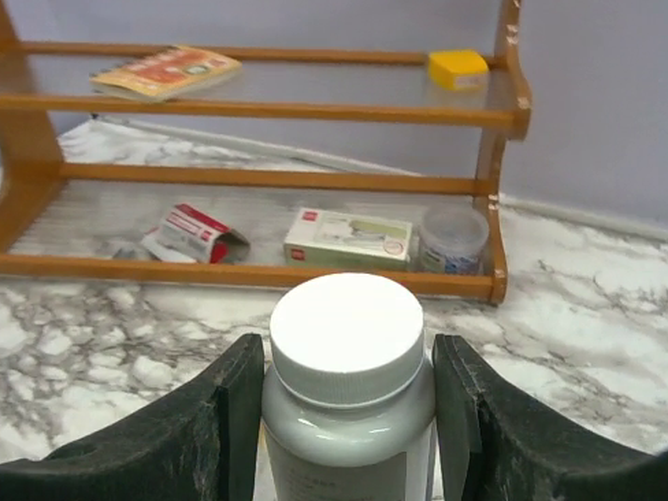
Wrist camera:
Q: distance the point at 292,92 and the point at 654,28
(A) 64.8 centimetres
(B) 32.7 centimetres
(C) 16.5 centimetres
(D) 128.6 centimetres
A: (B) 32.7 centimetres
Q: Please compute the straight-line distance between the point at 230,173 and the point at 631,23.
(A) 42.6 centimetres
(B) 22.0 centimetres
(C) 82.5 centimetres
(D) 159.7 centimetres
A: (A) 42.6 centimetres
Q: Checking: how far is the point at 371,103 from my camera right now?
(A) 20.5 centimetres
(B) 44.1 centimetres
A: (B) 44.1 centimetres
Q: ok so the point at 574,144 and the point at 654,28, which one is further away from the camera in this shot
(A) the point at 574,144
(B) the point at 654,28
A: (A) the point at 574,144
Q: What is the range offset of the point at 258,19 behind the point at 631,23?
(A) 16.3 centimetres
(B) 9.0 centimetres
(C) 4.9 centimetres
A: (A) 16.3 centimetres
Q: If you measured from the camera, would the point at 292,92 or the point at 230,173 be closer?
(A) the point at 292,92
(B) the point at 230,173
A: (A) the point at 292,92
Q: Distance between the point at 574,144 and the point at 371,103 please
(A) 17.0 centimetres
(B) 11.4 centimetres
(C) 25.1 centimetres
(D) 7.7 centimetres
A: (C) 25.1 centimetres
